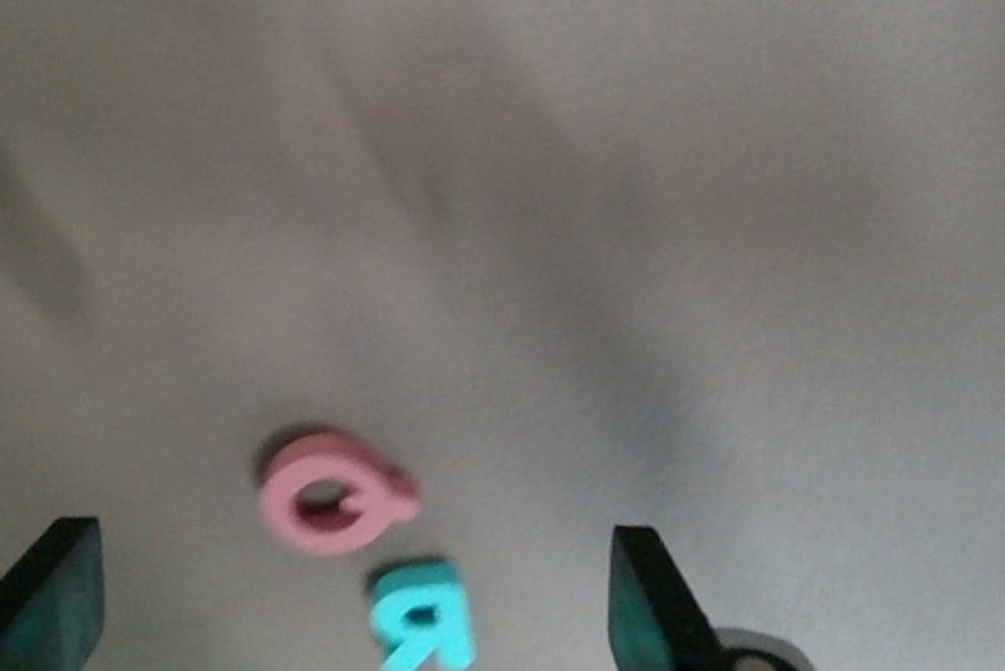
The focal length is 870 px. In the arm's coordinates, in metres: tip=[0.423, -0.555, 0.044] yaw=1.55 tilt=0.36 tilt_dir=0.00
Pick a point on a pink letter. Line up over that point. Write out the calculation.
Pink letter: pixel (377, 500)
Where the gripper would land: (367, 404)
Error right in the image ~ 0.002 m
Error up in the image ~ -0.024 m
Image right, in the arm's axes = (cos(yaw), sin(yaw)) = (cos(1.55), sin(1.55)) = (0.021, 1.000)
Image up, in the arm's axes = (-sin(yaw), cos(yaw)) = (-1.000, 0.021)
Move = error right * image right + error up * image up = 0.002 * (0.021, 1.000) + (-0.024) * (-1.000, 0.021) = (0.024, 0.001) m
New position = tip + move = (0.423, -0.555) + (0.024, 0.001) = (0.447, -0.554) m
Length of the move = sqrt(0.024**2 + 0.001**2) = 0.024 m
Already lined up (within 0.02 m)? 0.024 >= 0.02, so no
